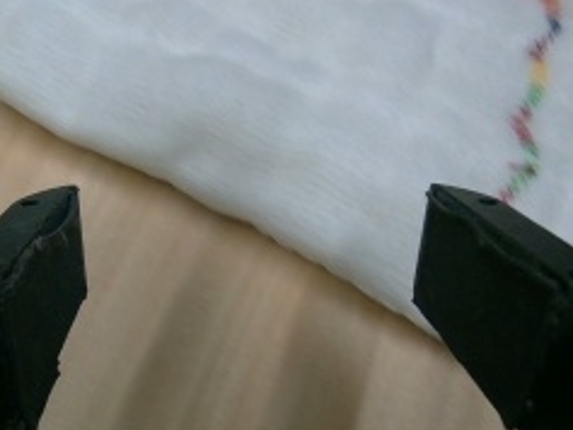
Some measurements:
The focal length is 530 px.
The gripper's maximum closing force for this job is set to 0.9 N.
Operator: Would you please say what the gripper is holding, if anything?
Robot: Nothing
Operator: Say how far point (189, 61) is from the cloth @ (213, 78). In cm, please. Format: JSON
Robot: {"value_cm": 0.9}
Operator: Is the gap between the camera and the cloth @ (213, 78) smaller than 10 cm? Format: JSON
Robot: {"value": false}
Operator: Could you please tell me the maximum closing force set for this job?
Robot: 0.9 N
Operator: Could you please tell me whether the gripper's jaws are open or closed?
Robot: The gripper's jaws are open.
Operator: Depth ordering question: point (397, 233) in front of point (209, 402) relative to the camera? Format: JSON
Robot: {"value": false}
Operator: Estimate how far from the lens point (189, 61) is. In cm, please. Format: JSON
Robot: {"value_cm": 15.9}
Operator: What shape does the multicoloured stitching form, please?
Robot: A thin, wavy line
